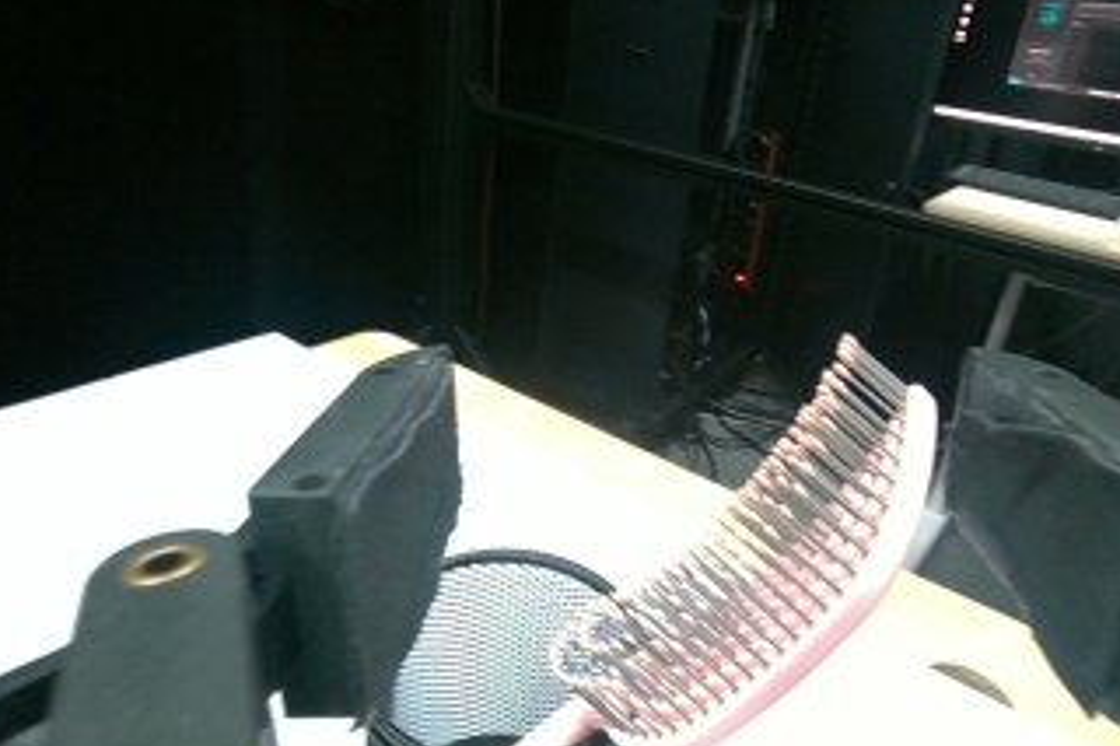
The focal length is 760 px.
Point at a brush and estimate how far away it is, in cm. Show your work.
Position in the image: (687, 649)
Opposite edges: (688, 549), (812, 668)
Size in pixels = sqrt((812 - 688)^2 + (668 - 549)^2) = 172 px
Actual size ≈ 4.0 cm
Depth = focal length * actual size / size in pixels = 760 * 4.0 / 172 = 17.7 cm
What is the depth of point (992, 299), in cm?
153.0
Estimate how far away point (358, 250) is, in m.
1.458
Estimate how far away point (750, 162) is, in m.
2.008
